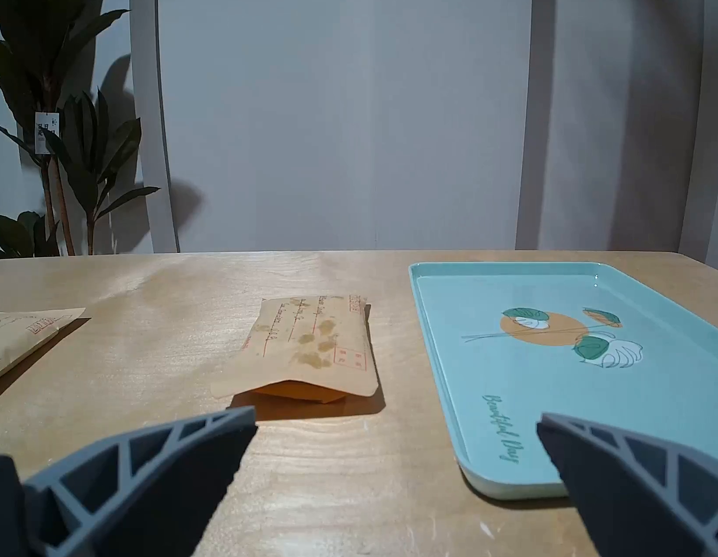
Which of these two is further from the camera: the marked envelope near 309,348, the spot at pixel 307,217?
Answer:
spot at pixel 307,217
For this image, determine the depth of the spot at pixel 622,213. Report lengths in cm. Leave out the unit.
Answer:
164.6
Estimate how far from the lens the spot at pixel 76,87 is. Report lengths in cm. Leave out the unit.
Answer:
136.7
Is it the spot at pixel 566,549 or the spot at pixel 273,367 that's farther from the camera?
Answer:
spot at pixel 273,367
